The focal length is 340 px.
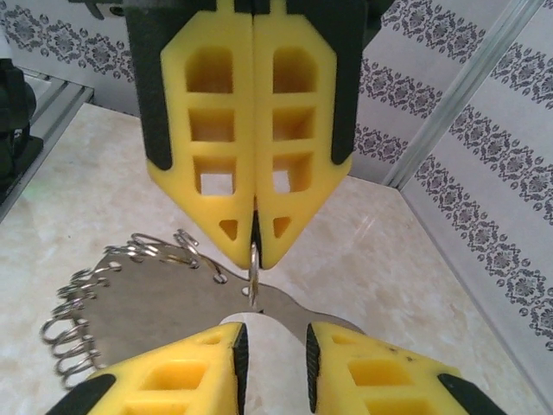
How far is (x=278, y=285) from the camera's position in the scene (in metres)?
0.451

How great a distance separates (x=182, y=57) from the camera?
0.073 m

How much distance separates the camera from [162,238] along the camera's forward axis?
0.434 m

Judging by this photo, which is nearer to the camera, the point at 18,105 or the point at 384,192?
the point at 18,105

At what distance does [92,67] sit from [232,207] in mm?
685

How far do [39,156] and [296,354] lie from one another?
42.8cm

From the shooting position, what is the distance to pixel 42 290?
0.326 m

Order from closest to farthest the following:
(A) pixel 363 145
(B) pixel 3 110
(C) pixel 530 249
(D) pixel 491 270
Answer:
(B) pixel 3 110 → (C) pixel 530 249 → (D) pixel 491 270 → (A) pixel 363 145

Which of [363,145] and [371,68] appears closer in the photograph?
[371,68]

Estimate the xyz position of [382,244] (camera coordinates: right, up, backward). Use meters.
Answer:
(0.195, -0.061, -0.626)

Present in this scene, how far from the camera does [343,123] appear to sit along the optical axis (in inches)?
3.31

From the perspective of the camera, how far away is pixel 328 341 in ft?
0.255

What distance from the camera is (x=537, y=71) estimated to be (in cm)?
62.3

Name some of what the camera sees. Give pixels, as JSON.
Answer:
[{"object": "pinched ring", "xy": [255, 271]}]

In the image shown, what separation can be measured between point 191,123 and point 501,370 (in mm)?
597

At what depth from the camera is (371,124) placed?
31.23 inches

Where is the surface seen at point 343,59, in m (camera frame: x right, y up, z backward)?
(0.016, 0.035, -0.079)

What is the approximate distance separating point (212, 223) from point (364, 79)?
72.4 centimetres
